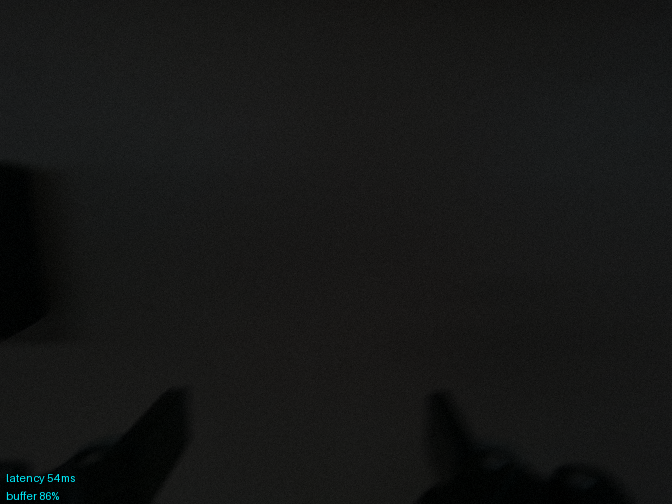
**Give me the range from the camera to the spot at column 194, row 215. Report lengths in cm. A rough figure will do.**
57 centimetres.

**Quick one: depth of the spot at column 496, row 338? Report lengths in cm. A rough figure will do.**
59 centimetres.

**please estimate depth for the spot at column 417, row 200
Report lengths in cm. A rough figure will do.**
56 centimetres.

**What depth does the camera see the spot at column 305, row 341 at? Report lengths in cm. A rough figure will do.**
59 centimetres.

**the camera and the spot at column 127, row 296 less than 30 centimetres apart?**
No.

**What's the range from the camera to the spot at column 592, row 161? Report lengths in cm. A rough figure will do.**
55 centimetres.

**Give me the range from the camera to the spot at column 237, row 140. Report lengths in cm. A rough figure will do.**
55 centimetres.

